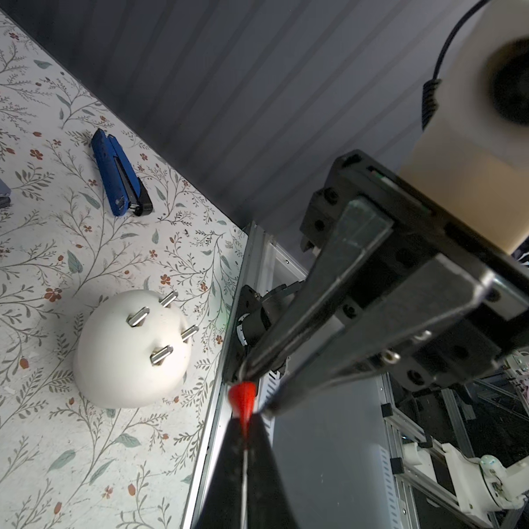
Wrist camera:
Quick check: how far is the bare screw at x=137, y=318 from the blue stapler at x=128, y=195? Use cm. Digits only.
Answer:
26
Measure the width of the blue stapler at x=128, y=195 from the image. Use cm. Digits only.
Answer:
5
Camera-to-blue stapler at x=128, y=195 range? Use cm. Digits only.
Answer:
48
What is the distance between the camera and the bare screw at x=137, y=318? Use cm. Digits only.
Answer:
28
